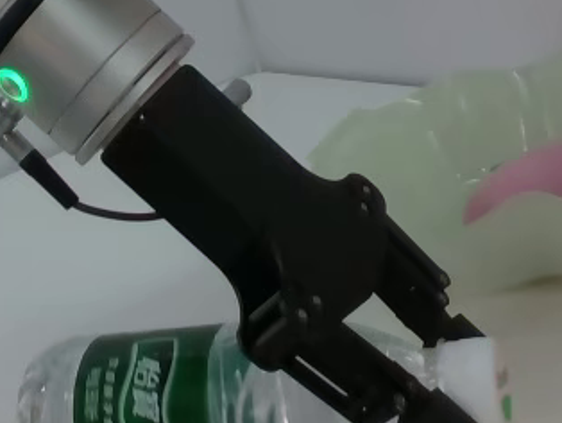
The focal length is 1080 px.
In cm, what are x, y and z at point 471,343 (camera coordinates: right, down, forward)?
(6.3, 4.4, 37.4)

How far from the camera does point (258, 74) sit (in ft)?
3.320

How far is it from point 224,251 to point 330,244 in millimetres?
32

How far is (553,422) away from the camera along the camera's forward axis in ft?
1.303

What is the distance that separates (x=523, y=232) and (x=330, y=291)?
151 millimetres

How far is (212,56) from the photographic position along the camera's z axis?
3.295ft

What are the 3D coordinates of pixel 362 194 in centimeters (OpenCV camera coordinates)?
(2.5, -0.5, 33.8)

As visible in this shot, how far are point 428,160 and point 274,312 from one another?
0.969ft

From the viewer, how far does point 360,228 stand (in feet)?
1.102

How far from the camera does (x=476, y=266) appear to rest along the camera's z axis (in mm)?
479

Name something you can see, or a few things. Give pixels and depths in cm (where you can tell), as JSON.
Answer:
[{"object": "pink peach", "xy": [543, 183]}, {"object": "green plate", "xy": [446, 149], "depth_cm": 60.5}]

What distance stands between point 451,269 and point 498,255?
0.025 meters

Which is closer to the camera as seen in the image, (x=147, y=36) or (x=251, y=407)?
(x=147, y=36)

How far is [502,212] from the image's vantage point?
444 mm

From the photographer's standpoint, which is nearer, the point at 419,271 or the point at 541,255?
the point at 419,271

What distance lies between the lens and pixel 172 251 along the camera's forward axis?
2.125 ft

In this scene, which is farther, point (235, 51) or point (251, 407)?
point (235, 51)

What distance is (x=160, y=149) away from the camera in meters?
0.318
